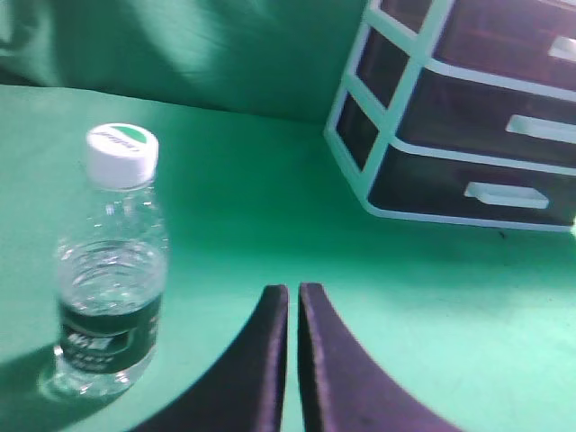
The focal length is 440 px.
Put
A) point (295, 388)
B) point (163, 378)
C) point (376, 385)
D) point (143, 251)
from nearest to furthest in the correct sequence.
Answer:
point (376, 385), point (295, 388), point (143, 251), point (163, 378)

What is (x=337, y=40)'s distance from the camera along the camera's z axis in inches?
25.98

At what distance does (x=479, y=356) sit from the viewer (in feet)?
1.29

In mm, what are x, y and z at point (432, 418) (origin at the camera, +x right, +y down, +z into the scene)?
(21, 31, 64)

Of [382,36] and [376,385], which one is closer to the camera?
[376,385]

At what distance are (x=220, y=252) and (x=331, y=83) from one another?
15.09 inches

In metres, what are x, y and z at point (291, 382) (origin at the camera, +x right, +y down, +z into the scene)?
(0.001, 0.044, 0.109)

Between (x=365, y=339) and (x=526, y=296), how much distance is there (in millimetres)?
221

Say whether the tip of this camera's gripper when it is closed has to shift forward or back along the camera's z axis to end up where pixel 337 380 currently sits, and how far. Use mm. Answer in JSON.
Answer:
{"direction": "back", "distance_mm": 46}

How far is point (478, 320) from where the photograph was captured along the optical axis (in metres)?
0.43

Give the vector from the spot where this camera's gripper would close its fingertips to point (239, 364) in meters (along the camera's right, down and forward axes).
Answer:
(-0.011, -0.003, -0.041)

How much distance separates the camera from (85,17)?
0.57 metres

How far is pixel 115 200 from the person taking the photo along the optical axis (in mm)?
215

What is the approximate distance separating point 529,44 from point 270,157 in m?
0.33

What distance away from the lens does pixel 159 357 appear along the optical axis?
1.042ft

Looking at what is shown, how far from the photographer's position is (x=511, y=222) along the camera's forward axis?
0.60 meters

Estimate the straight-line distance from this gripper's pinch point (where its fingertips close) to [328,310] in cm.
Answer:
2.2

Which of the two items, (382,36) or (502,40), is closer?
(502,40)

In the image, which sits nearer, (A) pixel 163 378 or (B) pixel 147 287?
(B) pixel 147 287

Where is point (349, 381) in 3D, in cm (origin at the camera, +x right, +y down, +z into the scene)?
(1.0, 3.0, 7.4)

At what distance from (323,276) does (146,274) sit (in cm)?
22.4

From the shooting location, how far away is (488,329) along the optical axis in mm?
425

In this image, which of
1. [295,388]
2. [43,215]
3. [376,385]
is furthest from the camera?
[43,215]

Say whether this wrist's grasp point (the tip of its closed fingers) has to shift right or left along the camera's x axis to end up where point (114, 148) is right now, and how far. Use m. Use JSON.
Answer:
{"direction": "left", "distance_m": 0.081}

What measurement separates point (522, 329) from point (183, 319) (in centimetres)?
32.5

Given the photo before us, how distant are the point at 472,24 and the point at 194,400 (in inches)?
17.76

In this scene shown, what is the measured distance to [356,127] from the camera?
0.61 metres
